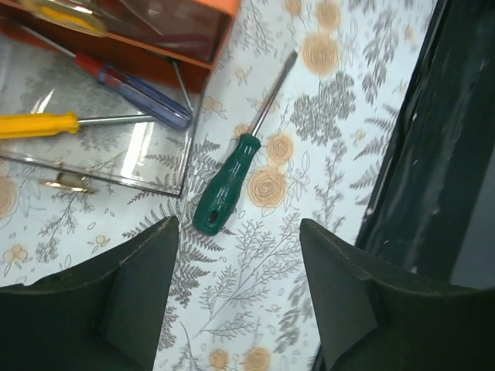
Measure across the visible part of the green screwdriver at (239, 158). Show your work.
Physical size ≈ 19.6 cm
Endpoints: (202, 232), (293, 51)
Apparent size = √((293 - 202)² + (232 - 51)²) = 203 px
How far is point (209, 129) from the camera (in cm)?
28.4
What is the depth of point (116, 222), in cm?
26.8
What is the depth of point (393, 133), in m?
0.330
